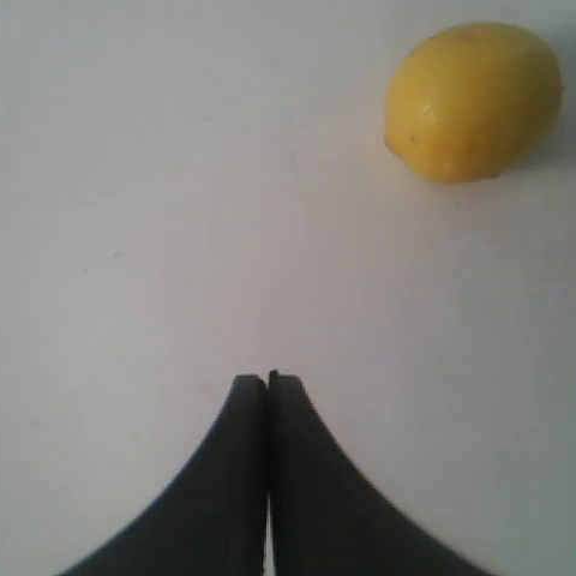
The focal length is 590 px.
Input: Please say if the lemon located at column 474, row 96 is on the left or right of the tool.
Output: My answer: right.
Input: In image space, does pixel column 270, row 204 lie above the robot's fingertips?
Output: Yes.
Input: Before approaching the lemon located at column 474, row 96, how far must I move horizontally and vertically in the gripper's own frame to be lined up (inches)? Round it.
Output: The gripper should go 3in right and 2in up.
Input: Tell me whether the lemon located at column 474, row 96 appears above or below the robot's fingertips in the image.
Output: In the image, the lemon located at column 474, row 96 is above the robot's fingertips.
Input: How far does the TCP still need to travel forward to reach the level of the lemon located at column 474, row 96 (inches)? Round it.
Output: 4in.
